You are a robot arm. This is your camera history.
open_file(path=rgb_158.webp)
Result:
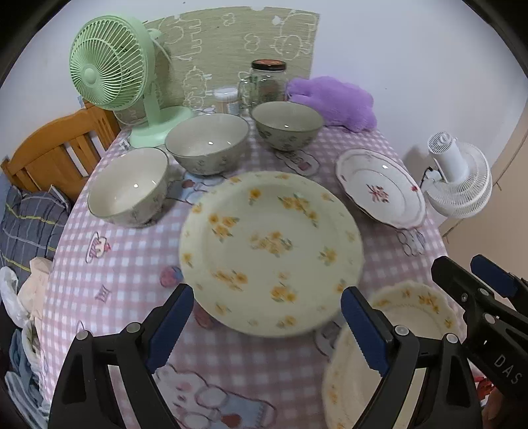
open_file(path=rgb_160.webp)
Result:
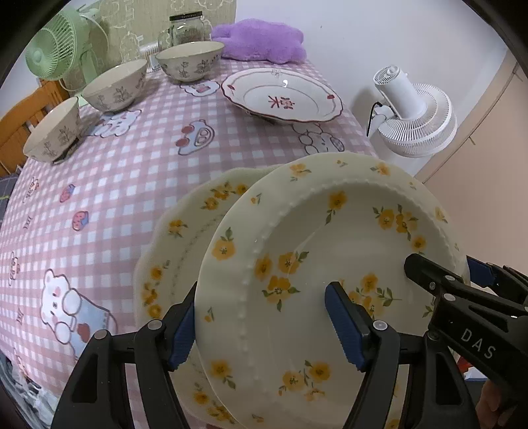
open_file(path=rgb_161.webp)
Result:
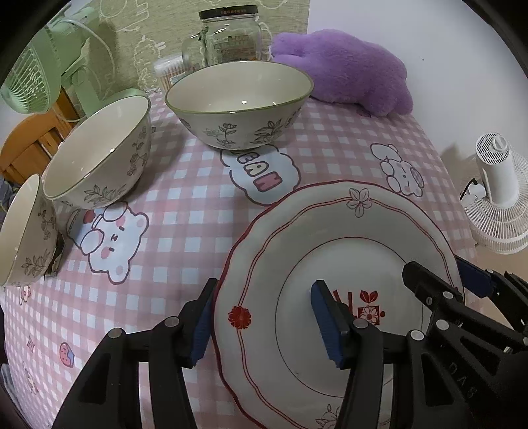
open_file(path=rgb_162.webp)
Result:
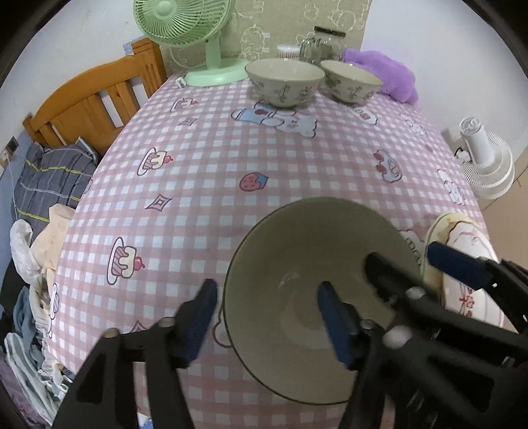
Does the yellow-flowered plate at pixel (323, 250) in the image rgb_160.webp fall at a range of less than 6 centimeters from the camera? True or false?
False
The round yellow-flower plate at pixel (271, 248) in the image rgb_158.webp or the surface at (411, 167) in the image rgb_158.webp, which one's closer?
The round yellow-flower plate at pixel (271, 248) in the image rgb_158.webp
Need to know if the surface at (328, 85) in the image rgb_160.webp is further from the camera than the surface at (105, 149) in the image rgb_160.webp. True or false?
True
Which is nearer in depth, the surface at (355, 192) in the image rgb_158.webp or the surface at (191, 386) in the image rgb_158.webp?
The surface at (191, 386) in the image rgb_158.webp
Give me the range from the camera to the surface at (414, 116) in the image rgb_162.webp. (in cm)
Roughly 34.0 centimeters
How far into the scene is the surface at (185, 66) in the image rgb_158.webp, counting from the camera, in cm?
Roughly 34.4 centimeters
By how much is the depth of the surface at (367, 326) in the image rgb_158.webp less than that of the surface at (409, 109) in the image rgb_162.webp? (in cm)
28.1 centimeters
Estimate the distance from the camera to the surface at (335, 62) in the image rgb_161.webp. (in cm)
Roughly 18.6 centimeters
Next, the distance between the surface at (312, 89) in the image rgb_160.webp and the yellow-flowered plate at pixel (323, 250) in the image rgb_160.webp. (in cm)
Roughly 29.2 centimeters
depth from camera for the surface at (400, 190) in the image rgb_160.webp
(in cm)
Roughly 12.0 centimeters
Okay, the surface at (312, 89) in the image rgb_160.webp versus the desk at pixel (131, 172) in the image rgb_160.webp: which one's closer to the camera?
The desk at pixel (131, 172) in the image rgb_160.webp
